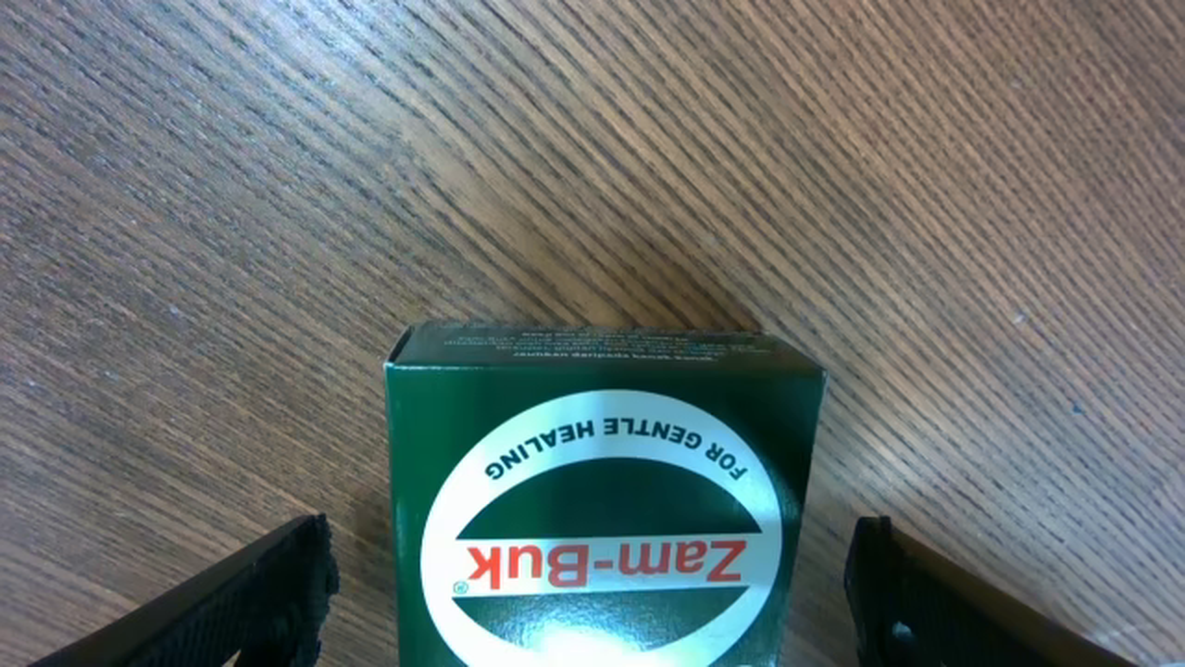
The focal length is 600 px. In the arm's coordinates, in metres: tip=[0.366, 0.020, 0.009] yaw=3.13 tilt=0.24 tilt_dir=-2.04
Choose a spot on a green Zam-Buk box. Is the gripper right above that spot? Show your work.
Green Zam-Buk box: at (602, 445)
Spot straight below the gripper: (589, 547)
Offset right in the picture ≈ 0.001 m
Offset up in the picture ≈ 0.019 m
Picture right, in the arm's axes = (cos(yaw), sin(yaw)) = (cos(3.13), sin(3.13)) = (-1.000, 0.012)
Picture up, in the arm's axes = (-sin(yaw), cos(yaw)) = (-0.012, -1.000)
Move = offset right · picture right + offset up · picture up = 0.001 · (-1.000, 0.012) + 0.019 · (-0.012, -1.000) = (-0.001, -0.019) m
New position = tip + move = (0.366, 0.020) + (-0.001, -0.019) = (0.365, 0.001) m
Distance to move = √((-0.001)² + (-0.019)²) = 0.019 m
Lined up (within 0.02 m)? 0.019 < 0.02, so yes
